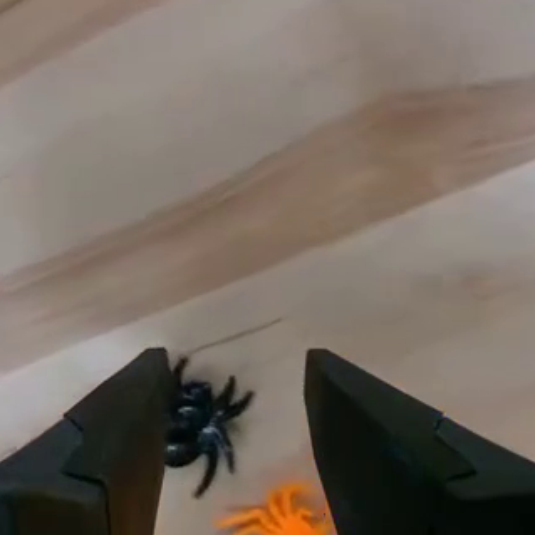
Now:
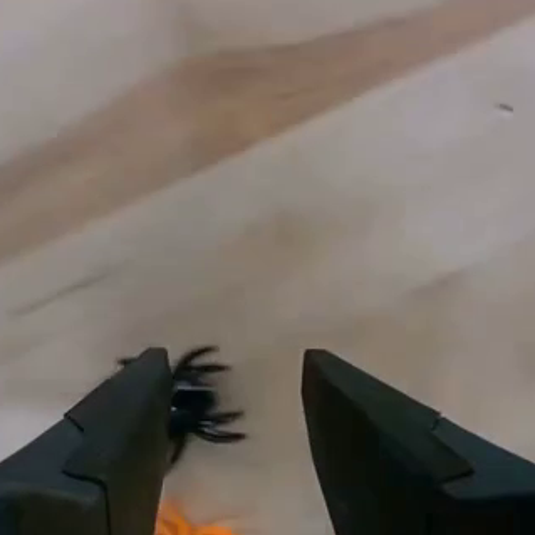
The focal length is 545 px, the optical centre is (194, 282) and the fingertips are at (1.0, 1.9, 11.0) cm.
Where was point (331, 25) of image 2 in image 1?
out of view
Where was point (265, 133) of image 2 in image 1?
[449, 185]
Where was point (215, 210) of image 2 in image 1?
[388, 265]
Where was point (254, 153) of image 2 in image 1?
[433, 206]
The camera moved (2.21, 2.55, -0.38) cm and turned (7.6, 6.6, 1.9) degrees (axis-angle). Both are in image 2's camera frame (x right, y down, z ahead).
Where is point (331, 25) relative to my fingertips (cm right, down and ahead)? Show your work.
In image 1: out of view, so can't triangulate
Estimated depth ≈ 11.3 cm
Right of the camera = (x - centre x) · depth / focal length = (331 - 194) · 11.3 / 545 = 2.8 cm
Down from the camera = (y - centre y) · depth / focal length = (25 - 282) · 11.3 / 545 = -5.3 cm
Offset = (right, down, depth) - fingertips = (2.8, -5.3, 11.3) - (1.0, 1.9, 11.0) = (1.8, -7.2, 0.3) cm
Is that point where the fingertips would close? no
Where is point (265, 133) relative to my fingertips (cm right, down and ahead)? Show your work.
In image 1: (449, 185)
Lens distortion: small
Without the rotation = (449, 185) rotated by (-7.6, -6.6, -1.9) degrees = (371, 254)
Shift in y = 254 - 133 = 121 px
Pixels from centre = 254 - 282 = -28 px
Depth = (focal length · move down - pixels from centre · move ahead) / shift = (545 · 2.55 - (-28) · (-0.38)) / 121 = (1389.75 - 10.64) / 121 = 1379.11 / 121 = 11.4 cm
Right of the camera = (x - centre x) · depth / focal length = (265 - 194) · 11.4 / 545 = 1.5 cm
Down from the camera = (y - centre y) · depth / focal length = (133 - 282) · 11.4 / 545 = -3.1 cm
Offset = (right, down, depth) - fingertips = (1.5, -3.1, 11.4) - (1.0, 1.9, 11.0) = (0.5, -5.0, 0.4) cm
Is that point where the fingertips would close? no
